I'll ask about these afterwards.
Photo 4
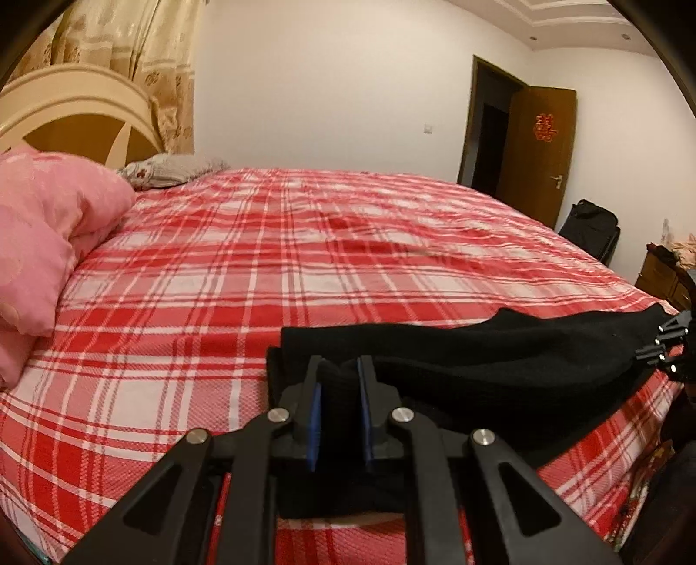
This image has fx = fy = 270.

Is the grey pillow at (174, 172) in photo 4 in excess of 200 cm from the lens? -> No
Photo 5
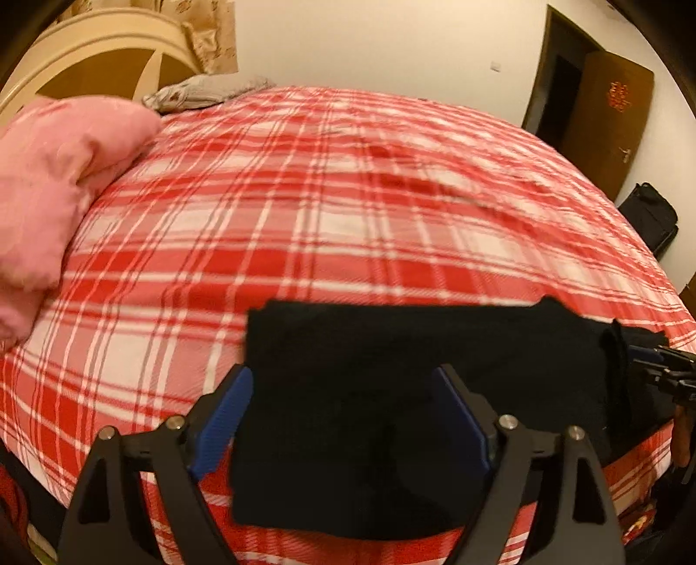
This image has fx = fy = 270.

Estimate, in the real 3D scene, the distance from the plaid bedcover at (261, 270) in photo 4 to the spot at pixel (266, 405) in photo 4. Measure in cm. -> In the real scene, the plaid bedcover at (261, 270) in photo 4 and the spot at pixel (266, 405) in photo 4 are separated by 18.7 cm, point to point.
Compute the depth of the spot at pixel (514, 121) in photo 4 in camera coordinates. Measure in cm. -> The spot at pixel (514, 121) in photo 4 appears at a camera distance of 207.1 cm.
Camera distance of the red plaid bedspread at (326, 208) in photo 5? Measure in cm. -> The red plaid bedspread at (326, 208) in photo 5 sits 26.6 cm from the camera.
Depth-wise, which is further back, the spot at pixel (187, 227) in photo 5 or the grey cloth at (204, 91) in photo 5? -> Of the spot at pixel (187, 227) in photo 5 and the grey cloth at (204, 91) in photo 5, the camera is farther from the grey cloth at (204, 91) in photo 5.
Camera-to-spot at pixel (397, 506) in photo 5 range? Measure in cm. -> Looking through the camera, the spot at pixel (397, 506) in photo 5 is about 10.1 cm away.
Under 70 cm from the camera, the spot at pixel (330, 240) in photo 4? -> Yes
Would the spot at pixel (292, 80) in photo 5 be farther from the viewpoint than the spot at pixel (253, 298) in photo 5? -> Yes
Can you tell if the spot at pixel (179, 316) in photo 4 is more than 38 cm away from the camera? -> No
